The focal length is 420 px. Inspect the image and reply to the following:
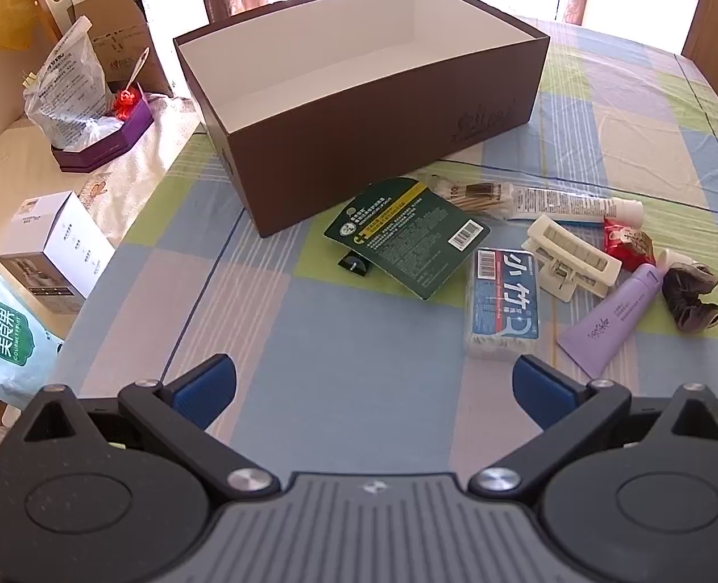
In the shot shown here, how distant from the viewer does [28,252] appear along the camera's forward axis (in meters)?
0.522

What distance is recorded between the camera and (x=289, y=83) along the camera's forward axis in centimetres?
51.4

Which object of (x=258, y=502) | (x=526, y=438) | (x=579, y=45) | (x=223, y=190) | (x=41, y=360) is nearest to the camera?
(x=258, y=502)

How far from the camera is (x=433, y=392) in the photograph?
0.972 ft

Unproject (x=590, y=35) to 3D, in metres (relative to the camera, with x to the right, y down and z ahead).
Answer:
(0.434, -0.472, 0.598)

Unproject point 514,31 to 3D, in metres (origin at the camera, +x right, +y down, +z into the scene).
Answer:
(0.172, -0.286, 0.383)

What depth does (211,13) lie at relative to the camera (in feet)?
4.508

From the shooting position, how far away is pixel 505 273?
0.312 meters

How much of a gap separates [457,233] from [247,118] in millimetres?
306

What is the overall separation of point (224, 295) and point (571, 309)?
29.3 centimetres

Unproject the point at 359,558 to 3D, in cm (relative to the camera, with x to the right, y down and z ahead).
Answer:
(0.0, 3.5, 4.7)

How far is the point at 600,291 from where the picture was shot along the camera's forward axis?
0.314 meters

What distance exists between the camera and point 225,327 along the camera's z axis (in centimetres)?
33.3

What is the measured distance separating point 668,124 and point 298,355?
1.913 feet

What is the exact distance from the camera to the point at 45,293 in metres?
0.611

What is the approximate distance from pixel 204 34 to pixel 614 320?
1.704 ft

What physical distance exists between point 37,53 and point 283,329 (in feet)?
5.002

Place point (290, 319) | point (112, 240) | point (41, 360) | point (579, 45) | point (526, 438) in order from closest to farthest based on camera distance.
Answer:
1. point (526, 438)
2. point (290, 319)
3. point (41, 360)
4. point (579, 45)
5. point (112, 240)

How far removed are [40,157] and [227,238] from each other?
1102 mm

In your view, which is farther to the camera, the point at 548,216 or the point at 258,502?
the point at 548,216

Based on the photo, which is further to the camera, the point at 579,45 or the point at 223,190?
the point at 579,45

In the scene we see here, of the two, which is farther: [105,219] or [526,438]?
[105,219]

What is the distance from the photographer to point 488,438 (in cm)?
27.4
